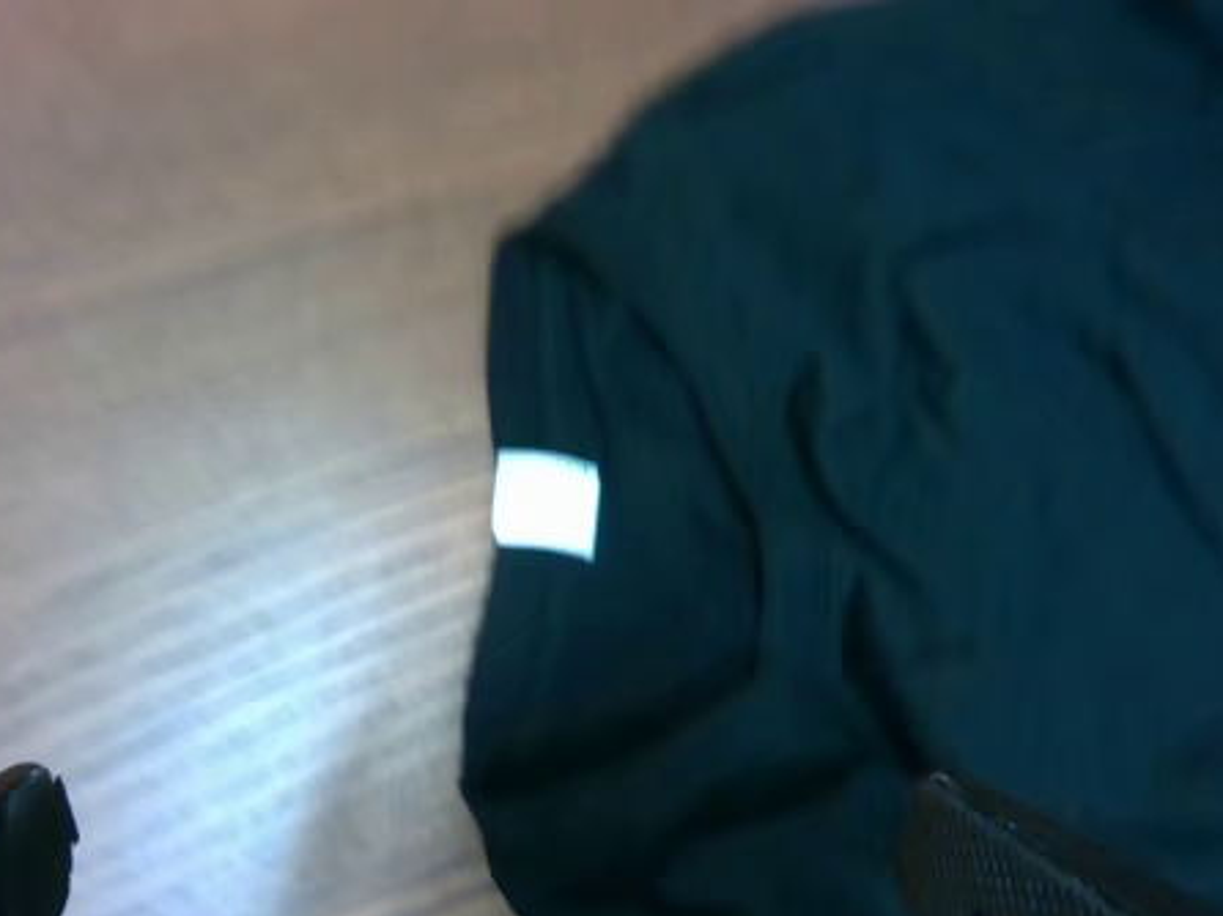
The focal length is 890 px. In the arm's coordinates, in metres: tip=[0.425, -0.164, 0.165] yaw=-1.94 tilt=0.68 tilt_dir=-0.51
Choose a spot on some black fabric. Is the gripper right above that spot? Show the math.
Black fabric: at (980, 549)
Spot straight below the gripper: (420, 750)
Offset right in the picture ≈ 0.178 m
Offset up in the picture ≈ 0.061 m
Picture right, in the arm's axes = (cos(yaw), sin(yaw)) = (cos(-1.94), sin(-1.94)) = (-0.361, -0.933)
Picture up, in the arm's axes = (-sin(yaw), cos(yaw)) = (0.933, -0.361)
Move = offset right · picture right + offset up · picture up = 0.178 · (-0.361, -0.933) + 0.061 · (0.933, -0.361) = (-0.007, -0.188) m
Goal = tip + move = (0.425, -0.164) + (-0.007, -0.188) = (0.418, -0.352) m
Length of the move = √((-0.007)² + (-0.188)²) = 0.188 m
Lined up (within 0.02 m)? 0.188 ≥ 0.02, so no
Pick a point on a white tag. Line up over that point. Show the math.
White tag: at (549, 481)
Spot straight below the gripper: (420, 750)
Offset right in the picture ≈ 0.039 m
Offset up in the picture ≈ 0.082 m
Picture right, in the arm's axes = (cos(yaw), sin(yaw)) = (cos(-1.94), sin(-1.94)) = (-0.361, -0.933)
Picture up, in the arm's axes = (-sin(yaw), cos(yaw)) = (0.933, -0.361)
Move = offset right · picture right + offset up · picture up = 0.039 · (-0.361, -0.933) + 0.082 · (0.933, -0.361) = (0.062, -0.066) m
Goal = tip + move = (0.425, -0.164) + (0.062, -0.066) = (0.487, -0.230) m
Length of the move = √(0.062² + (-0.066)²) = 0.091 m
Lined up before moving (within 0.02 m)? 0.091 ≥ 0.02, so no
